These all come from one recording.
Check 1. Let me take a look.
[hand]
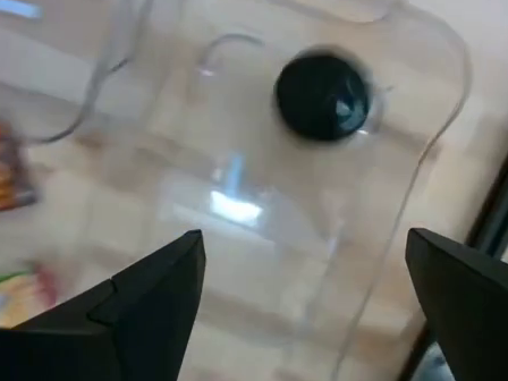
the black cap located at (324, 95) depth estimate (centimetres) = 17
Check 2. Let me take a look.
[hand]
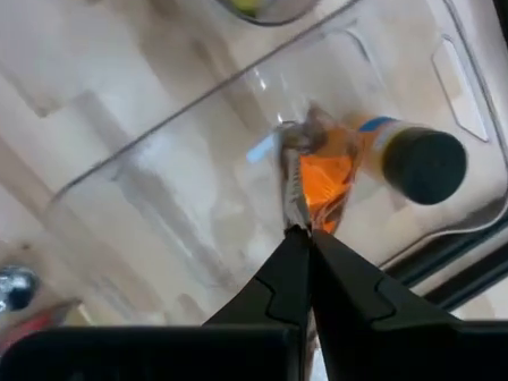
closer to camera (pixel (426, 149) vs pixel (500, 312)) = pixel (426, 149)
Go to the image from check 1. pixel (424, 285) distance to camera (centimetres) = 10
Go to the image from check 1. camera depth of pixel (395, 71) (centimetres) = 27
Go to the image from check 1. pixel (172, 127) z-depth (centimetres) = 29
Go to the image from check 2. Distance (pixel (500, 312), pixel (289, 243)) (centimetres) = 41
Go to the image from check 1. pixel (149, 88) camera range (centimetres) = 29
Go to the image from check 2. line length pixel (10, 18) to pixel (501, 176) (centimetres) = 43
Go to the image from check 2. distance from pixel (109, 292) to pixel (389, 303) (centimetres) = 31
